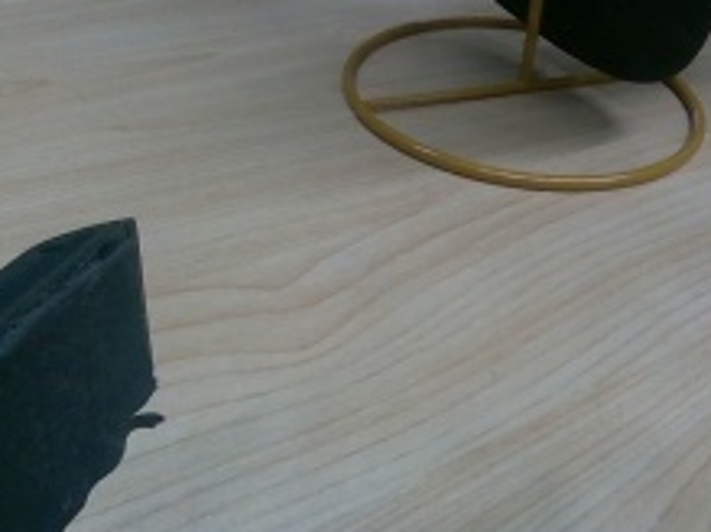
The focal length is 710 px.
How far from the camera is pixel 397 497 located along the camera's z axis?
0.522 feet

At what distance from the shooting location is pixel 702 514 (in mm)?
156

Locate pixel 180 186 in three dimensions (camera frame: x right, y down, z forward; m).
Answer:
(-0.060, -0.028, 0.249)

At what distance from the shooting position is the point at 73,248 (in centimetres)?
8.8

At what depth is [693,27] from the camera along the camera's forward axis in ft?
0.791

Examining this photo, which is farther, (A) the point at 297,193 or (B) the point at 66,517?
(A) the point at 297,193

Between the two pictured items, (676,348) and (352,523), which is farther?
(676,348)

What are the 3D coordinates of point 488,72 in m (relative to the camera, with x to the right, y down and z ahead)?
(0.064, -0.092, 0.328)

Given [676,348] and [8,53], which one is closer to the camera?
[676,348]

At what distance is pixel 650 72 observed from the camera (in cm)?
26.0

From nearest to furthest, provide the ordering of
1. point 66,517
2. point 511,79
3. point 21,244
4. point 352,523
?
point 66,517
point 352,523
point 21,244
point 511,79

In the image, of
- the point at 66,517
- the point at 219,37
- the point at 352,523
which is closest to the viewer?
the point at 66,517

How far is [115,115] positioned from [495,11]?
0.724 ft

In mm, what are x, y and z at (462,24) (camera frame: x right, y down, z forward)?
(57, -129, 367)

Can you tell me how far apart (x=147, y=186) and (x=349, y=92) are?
0.319 feet

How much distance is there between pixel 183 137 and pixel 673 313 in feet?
0.608

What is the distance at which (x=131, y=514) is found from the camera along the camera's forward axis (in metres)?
0.156

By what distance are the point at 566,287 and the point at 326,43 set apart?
0.639 ft

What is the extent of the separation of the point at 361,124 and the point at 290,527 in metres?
0.174

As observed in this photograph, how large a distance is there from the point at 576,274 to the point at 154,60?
216mm

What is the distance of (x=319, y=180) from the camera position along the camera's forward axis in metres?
0.254

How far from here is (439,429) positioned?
173mm

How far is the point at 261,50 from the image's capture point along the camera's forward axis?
13.28 inches
